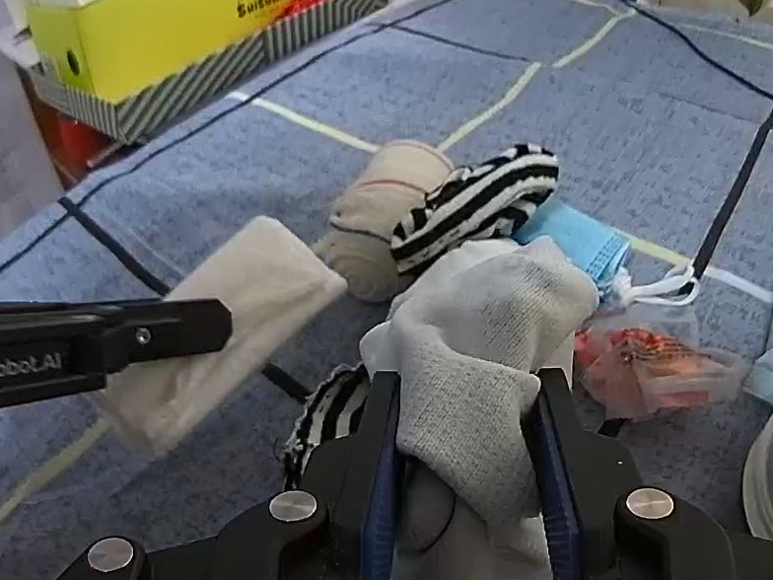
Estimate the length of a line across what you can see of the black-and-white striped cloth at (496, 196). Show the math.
Actual size ≈ 7.0 cm
Edges: (392, 240), (557, 171)
Apparent size = √((557 − 392)² + (240 − 171)²) = 179 px
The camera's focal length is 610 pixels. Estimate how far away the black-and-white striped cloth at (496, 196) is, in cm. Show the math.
Distance from the camera = focal length × actual size ÷ apparent size = 610 × 7.0 ÷ 179 = 23.9 cm
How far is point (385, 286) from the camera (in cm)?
25.6
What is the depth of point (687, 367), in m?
0.195
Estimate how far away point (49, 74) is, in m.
0.488
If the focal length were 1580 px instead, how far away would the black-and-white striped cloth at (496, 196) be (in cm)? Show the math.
Distance from the camera = focal length × actual size ÷ apparent size = 1580 × 7.0 ÷ 179 = 61.8 cm
